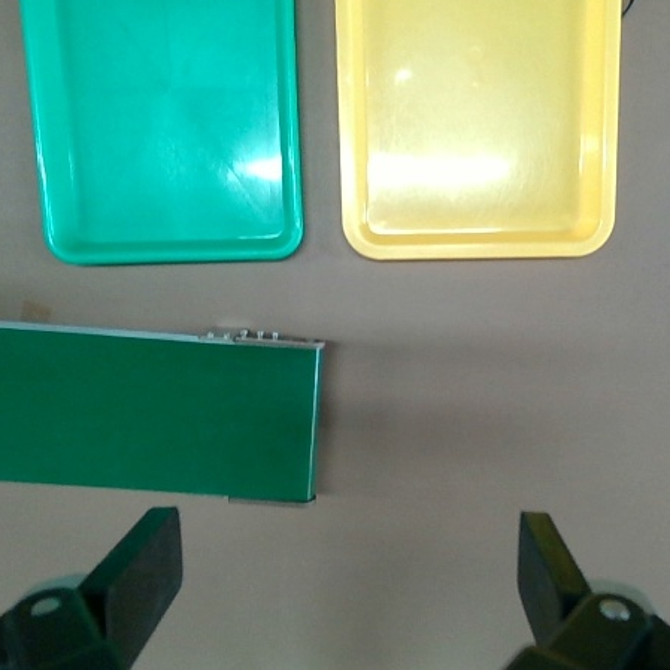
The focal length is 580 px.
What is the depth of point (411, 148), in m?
0.573
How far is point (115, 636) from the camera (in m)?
0.115
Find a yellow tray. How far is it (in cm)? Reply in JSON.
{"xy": [476, 58], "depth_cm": 56.2}
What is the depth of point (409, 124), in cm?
57.0
